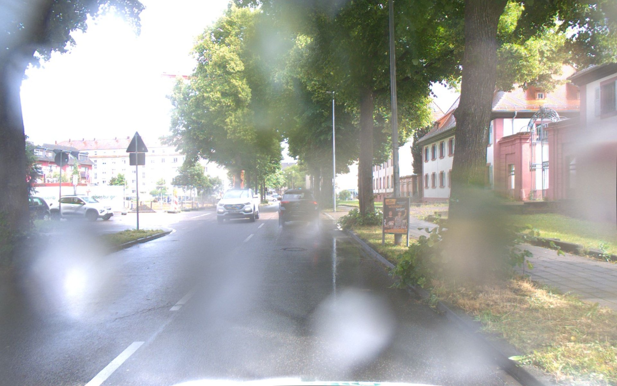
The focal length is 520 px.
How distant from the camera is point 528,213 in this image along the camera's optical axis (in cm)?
2674

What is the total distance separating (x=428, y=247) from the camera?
303 inches

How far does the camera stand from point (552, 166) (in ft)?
101

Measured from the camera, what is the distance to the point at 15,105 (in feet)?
33.9

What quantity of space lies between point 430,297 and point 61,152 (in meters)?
19.1

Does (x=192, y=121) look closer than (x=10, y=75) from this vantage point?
No

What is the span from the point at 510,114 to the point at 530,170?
214 inches

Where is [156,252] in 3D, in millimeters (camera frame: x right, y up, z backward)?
(-4020, -1528, -13235)

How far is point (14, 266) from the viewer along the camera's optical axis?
9744mm

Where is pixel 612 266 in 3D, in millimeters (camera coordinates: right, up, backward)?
(5284, -1294, -9182)

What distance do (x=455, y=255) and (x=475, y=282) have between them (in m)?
0.56

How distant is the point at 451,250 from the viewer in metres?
6.92

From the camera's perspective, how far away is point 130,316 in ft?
21.1

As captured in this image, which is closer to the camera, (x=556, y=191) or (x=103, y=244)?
(x=103, y=244)

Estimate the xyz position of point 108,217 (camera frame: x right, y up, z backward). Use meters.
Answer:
(-12.57, -1.62, -31.72)

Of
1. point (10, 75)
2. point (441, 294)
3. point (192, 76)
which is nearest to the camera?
point (441, 294)

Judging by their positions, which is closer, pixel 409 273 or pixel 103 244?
pixel 409 273

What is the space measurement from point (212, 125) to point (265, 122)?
36.8 ft

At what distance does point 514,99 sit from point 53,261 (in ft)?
120

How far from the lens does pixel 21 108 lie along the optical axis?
10440 millimetres

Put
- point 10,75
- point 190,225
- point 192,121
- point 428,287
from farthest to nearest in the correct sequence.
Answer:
point 192,121
point 190,225
point 10,75
point 428,287

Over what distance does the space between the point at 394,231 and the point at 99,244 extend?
811cm

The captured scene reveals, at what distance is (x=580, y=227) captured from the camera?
17662mm
